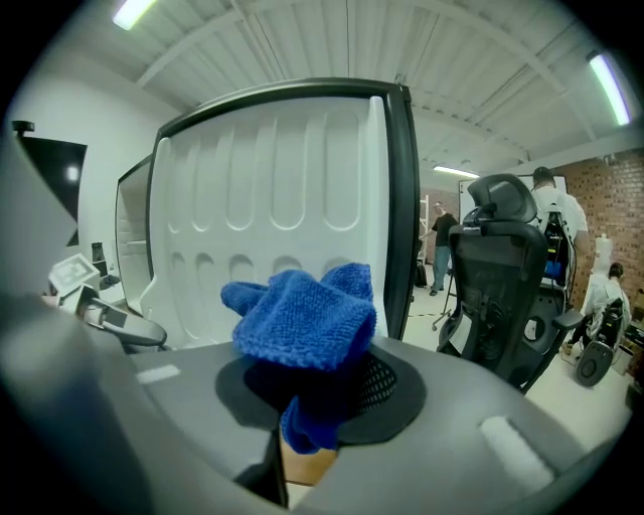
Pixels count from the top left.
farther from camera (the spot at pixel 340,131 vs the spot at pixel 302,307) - The spot at pixel 340,131.
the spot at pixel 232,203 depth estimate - 161 millimeters.
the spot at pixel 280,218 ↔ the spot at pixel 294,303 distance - 122 millimeters.
